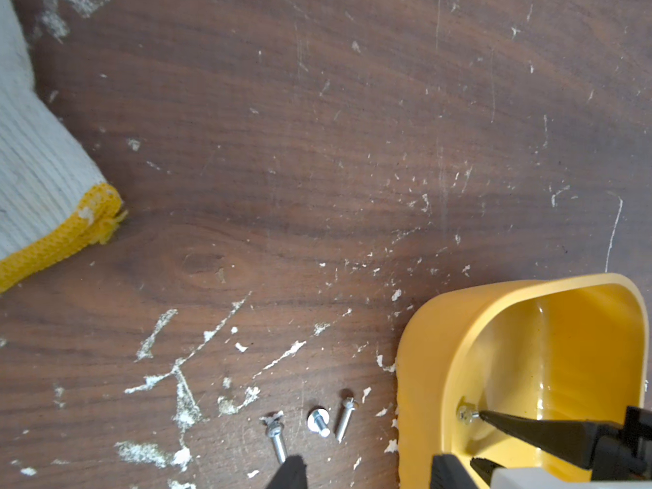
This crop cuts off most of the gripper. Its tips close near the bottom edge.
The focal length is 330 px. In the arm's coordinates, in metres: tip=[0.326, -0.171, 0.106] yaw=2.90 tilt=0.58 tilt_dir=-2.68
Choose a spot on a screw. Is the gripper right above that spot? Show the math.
Screw: pixel (350, 401)
Going straight down, the gripper lands at: (288, 368)
Offset right in the image: about 0.033 m
Offset up in the image: about -0.023 m
Image right, in the arm's axes = (cos(yaw), sin(yaw)) = (cos(2.90), sin(2.90)) = (-0.971, 0.239)
Image up, in the arm's axes = (-sin(yaw), cos(yaw)) = (-0.239, -0.971)
Move = offset right * image right + offset up * image up = 0.033 * (-0.971, 0.239) + (-0.023) * (-0.239, -0.971) = (-0.027, 0.030) m
Target = tip + move = (0.326, -0.171) + (-0.027, 0.030) = (0.299, -0.141) m
Length of the move = sqrt((-0.027)^2 + 0.030^2) = 0.040 m
Lined up (within 0.02 m)? 0.040 >= 0.02, so no
